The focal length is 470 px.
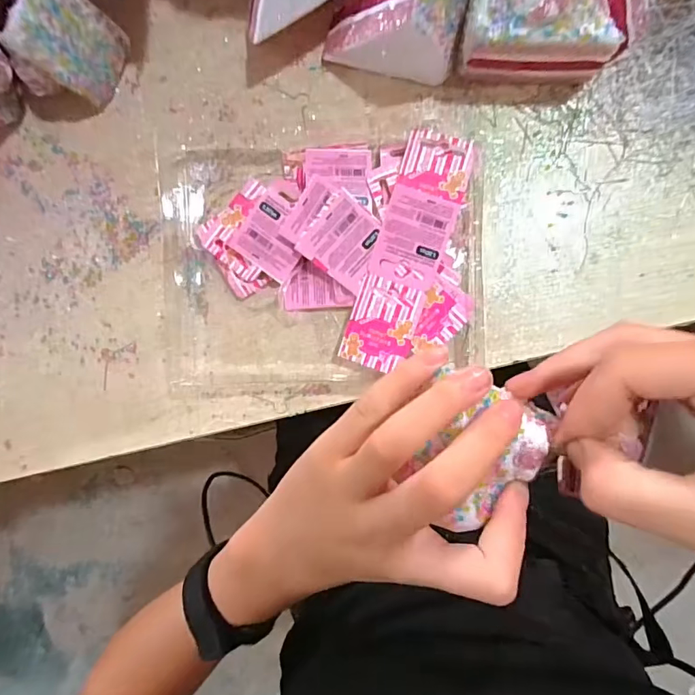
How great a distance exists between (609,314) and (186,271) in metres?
0.299

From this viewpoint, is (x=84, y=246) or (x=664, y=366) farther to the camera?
(x=84, y=246)

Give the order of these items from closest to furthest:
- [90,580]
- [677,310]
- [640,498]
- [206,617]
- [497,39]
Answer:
[640,498], [206,617], [497,39], [677,310], [90,580]

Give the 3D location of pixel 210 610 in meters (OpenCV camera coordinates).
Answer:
(-0.074, 0.143, 0.249)

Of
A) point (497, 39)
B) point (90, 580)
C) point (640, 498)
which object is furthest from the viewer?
point (90, 580)

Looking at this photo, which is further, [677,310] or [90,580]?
[90,580]

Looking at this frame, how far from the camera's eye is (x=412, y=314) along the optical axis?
0.322 meters

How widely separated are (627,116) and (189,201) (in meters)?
0.304

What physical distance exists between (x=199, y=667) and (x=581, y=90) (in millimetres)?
465

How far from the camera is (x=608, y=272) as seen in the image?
0.329 meters

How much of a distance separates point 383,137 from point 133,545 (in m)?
1.101

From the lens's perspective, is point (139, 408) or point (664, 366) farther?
point (139, 408)

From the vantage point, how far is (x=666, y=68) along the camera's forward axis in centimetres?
32.0

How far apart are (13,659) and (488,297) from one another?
1.461 m

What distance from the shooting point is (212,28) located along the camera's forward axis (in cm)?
34.8

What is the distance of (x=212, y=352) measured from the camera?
0.346 meters

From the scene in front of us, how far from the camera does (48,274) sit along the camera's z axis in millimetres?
353

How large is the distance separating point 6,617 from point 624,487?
4.805ft

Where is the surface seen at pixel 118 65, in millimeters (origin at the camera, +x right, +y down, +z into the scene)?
(-160, -196, 341)

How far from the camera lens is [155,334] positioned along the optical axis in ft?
1.149

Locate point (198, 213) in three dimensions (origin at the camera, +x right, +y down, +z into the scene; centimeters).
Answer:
(-10.6, -9.5, 34.3)

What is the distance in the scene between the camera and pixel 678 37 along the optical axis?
0.314 m

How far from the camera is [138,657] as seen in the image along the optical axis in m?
0.304
